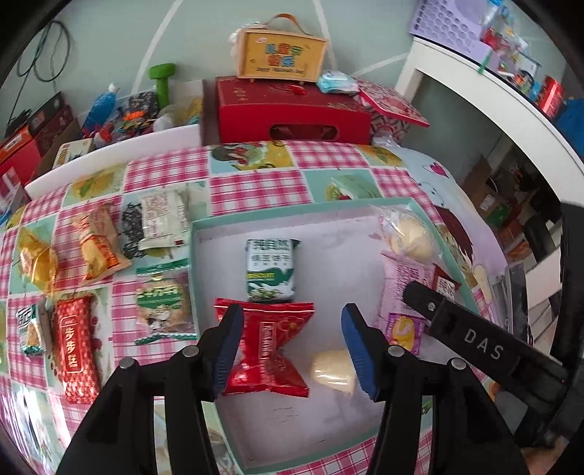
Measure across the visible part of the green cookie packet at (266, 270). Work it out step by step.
Real span ≈ 4.0 cm
Endpoints: (247, 270), (293, 270)
Apparent span = 293 - 247 = 46 px
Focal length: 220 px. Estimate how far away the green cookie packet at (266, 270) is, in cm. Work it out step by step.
Depth = focal length * real span / apparent span = 220 * 4.0 / 46 = 19.1 cm
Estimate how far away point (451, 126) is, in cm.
76.9
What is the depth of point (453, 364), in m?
0.061
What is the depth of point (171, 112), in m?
0.337
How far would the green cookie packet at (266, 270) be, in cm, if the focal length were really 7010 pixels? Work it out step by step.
Depth = focal length * real span / apparent span = 7010 * 4.0 / 46 = 609.6 cm
